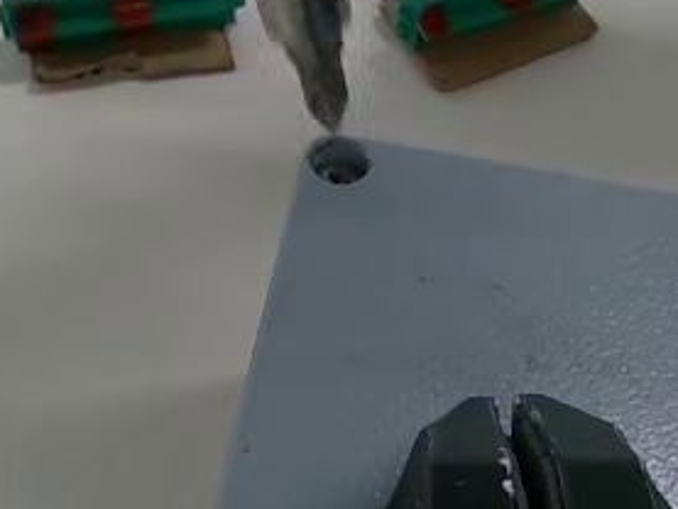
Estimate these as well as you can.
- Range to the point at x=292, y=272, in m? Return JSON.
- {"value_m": 0.112}
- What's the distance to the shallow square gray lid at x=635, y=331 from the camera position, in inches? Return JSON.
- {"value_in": 4.3}
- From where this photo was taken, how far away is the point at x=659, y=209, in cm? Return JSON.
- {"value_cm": 12.0}
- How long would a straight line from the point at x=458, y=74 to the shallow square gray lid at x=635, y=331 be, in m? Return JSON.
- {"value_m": 0.105}
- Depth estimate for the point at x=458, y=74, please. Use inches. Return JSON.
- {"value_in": 8.0}
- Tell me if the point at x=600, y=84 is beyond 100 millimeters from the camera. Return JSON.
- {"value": true}
